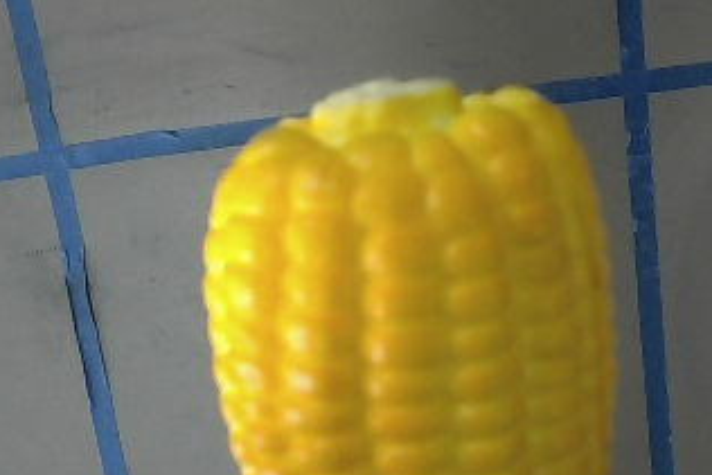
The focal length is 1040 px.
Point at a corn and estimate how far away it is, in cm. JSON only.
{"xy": [413, 345], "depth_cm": 10.9}
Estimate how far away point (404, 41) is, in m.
0.418
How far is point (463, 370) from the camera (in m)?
0.110
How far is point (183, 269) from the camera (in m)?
0.442
